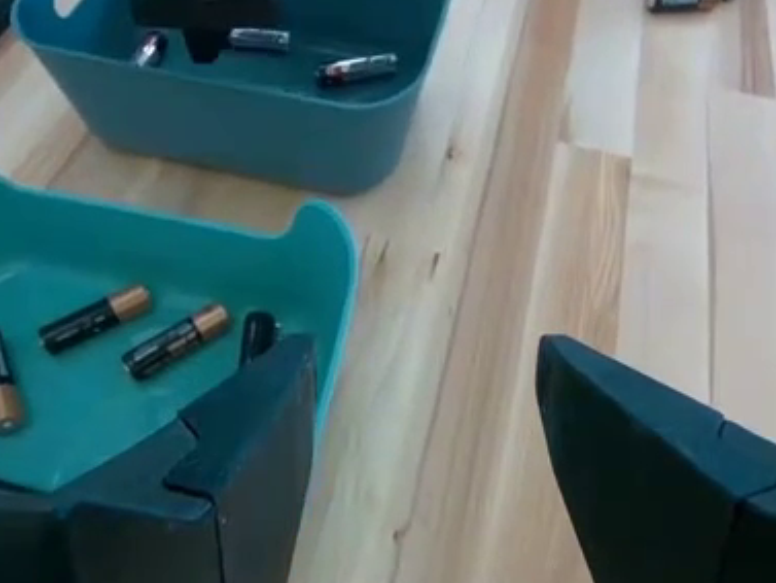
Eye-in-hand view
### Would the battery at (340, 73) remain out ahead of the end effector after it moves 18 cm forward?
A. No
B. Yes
B

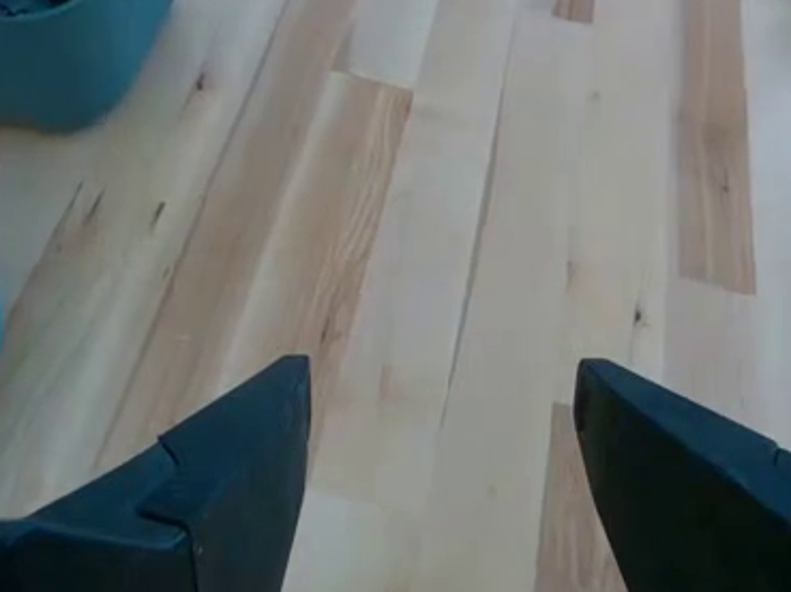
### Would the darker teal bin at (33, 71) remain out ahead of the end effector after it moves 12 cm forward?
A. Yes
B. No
A

